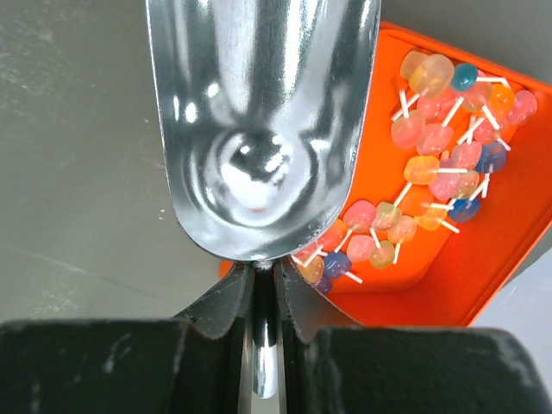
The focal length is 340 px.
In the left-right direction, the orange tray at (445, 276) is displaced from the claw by 0.144 m right.
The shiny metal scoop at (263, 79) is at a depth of 0.106 m.
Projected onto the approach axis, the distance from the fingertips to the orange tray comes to 0.056 m.
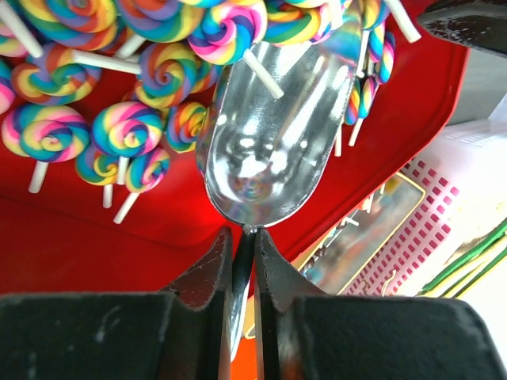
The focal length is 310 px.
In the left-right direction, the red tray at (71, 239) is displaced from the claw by 0.084 m left.
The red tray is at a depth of 0.149 m.
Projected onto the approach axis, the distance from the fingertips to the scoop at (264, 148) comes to 0.013 m.
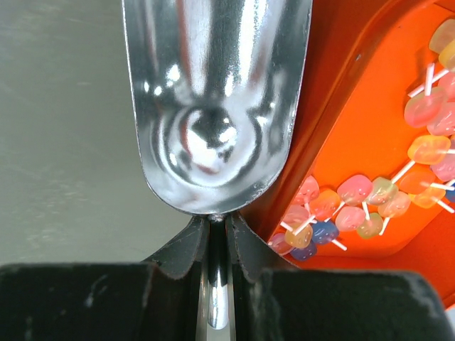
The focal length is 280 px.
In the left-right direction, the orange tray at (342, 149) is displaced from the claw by 0.076 m right.
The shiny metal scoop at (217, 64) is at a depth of 0.103 m.
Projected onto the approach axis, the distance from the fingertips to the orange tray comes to 0.042 m.
